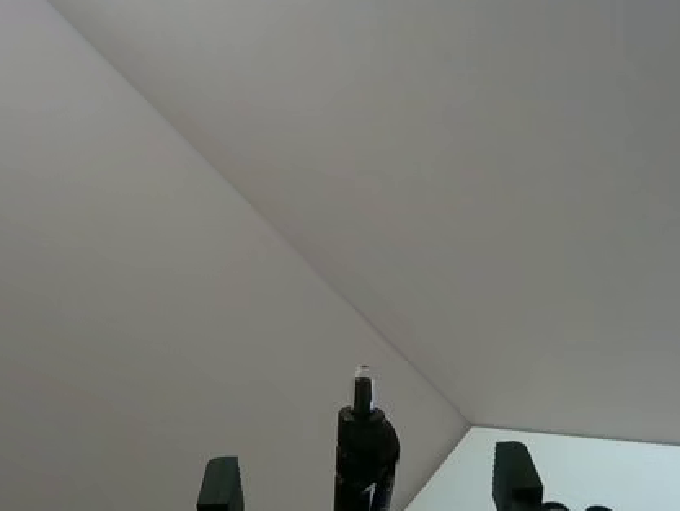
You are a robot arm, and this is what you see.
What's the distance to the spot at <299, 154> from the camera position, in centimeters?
60.6 cm
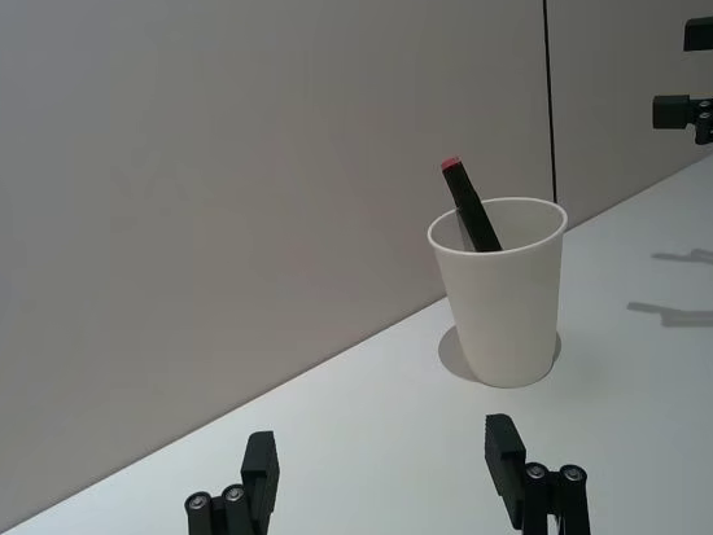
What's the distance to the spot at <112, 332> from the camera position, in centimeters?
33.3 cm
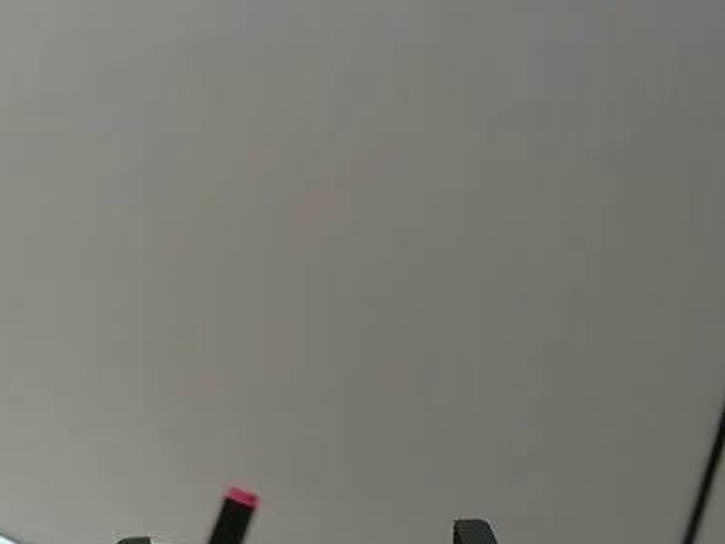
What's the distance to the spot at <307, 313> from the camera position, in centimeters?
34.2 cm
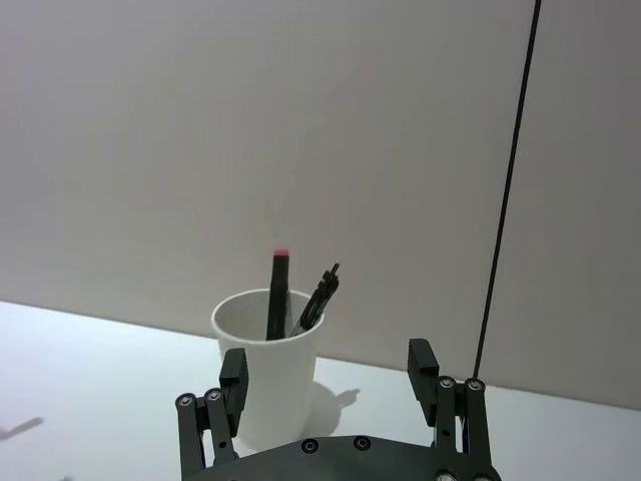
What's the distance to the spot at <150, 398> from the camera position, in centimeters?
38.7 cm
